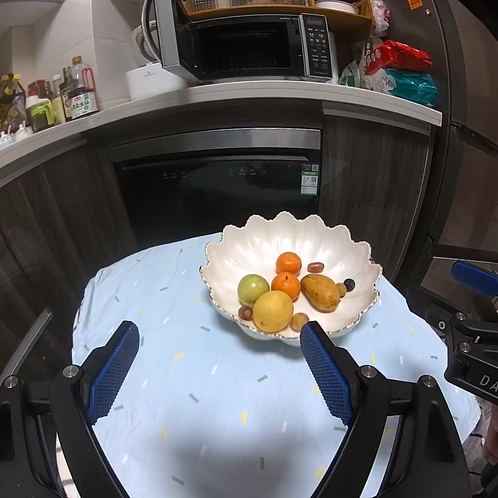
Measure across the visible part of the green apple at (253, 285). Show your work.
Real size ≈ 4.8 cm
Edges: (239, 300), (262, 277)
Size in the image = √((262 − 239)² + (300 − 277)²) = 33 px
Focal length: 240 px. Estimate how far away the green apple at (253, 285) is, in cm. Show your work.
Depth = focal length × real size / size in the image = 240 × 4.8 / 33 = 34.9 cm
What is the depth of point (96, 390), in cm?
6.4
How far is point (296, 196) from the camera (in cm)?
58.0
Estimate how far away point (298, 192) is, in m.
0.570
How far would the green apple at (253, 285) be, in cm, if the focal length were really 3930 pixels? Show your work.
Depth = focal length × real size / size in the image = 3930 × 4.8 / 33 = 571.6 cm
